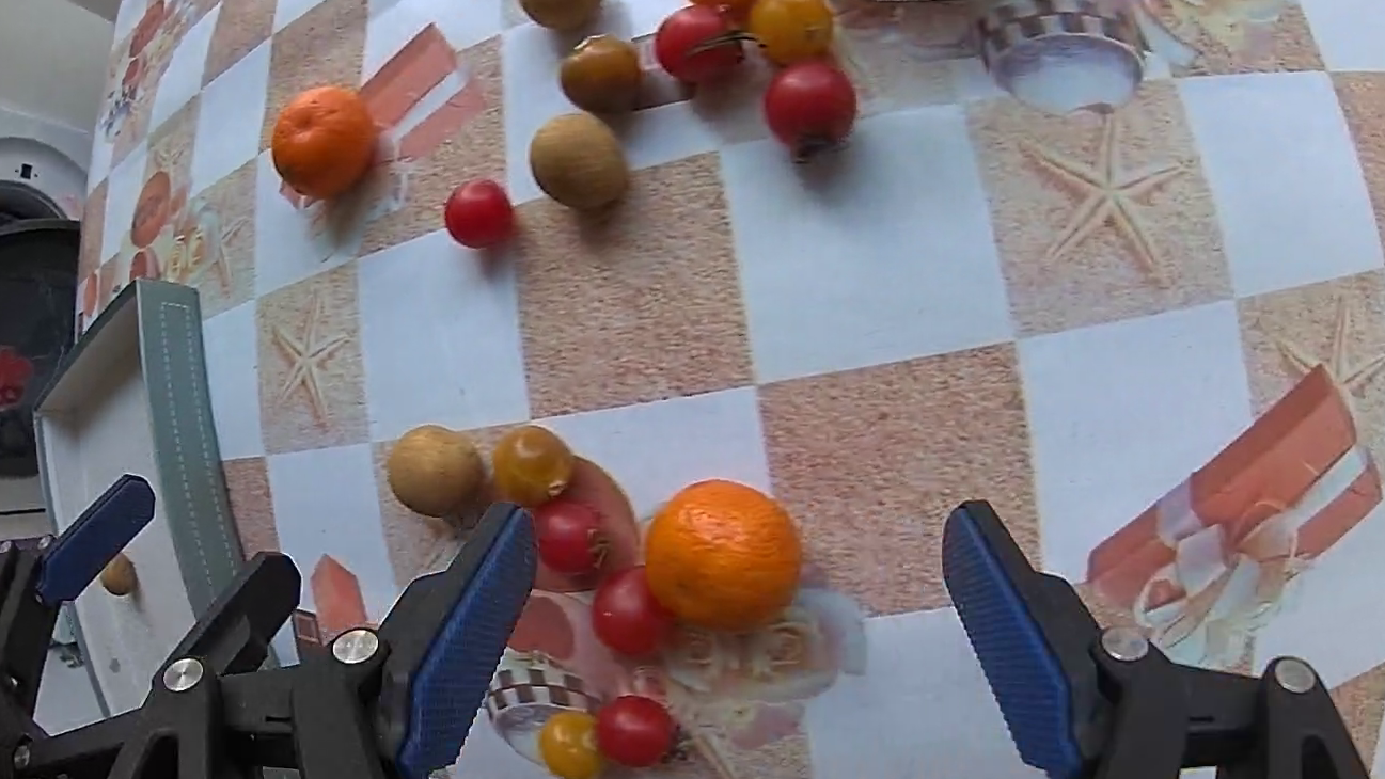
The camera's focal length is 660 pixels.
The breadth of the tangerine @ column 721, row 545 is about 3.4 centimeters.
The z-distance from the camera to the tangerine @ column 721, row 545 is 13.3 centimeters.
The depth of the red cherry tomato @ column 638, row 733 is 14.9 centimeters.
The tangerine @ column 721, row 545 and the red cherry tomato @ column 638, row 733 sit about 6.6 centimeters from each other.
